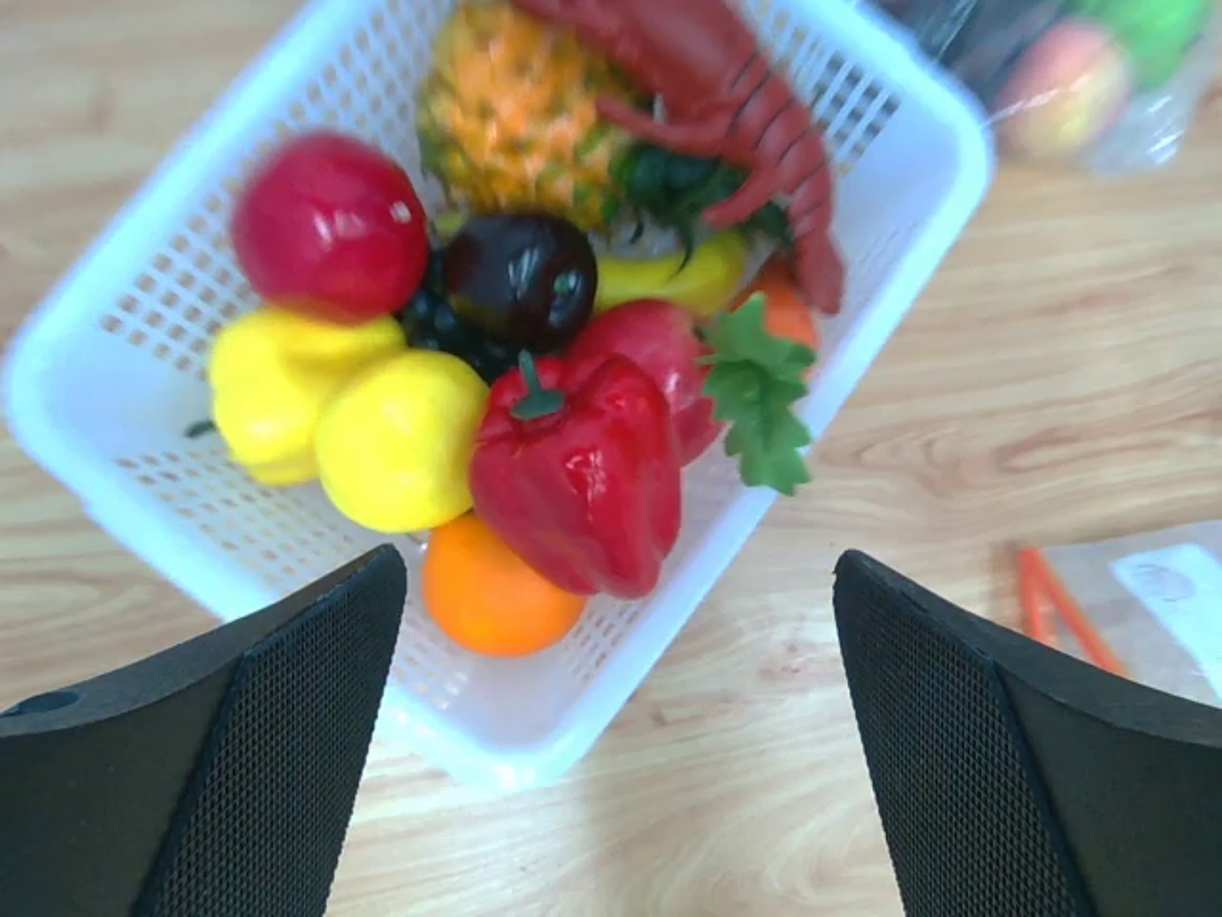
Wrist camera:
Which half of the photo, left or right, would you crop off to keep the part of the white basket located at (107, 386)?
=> right
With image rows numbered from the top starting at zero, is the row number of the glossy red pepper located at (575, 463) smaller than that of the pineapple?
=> no
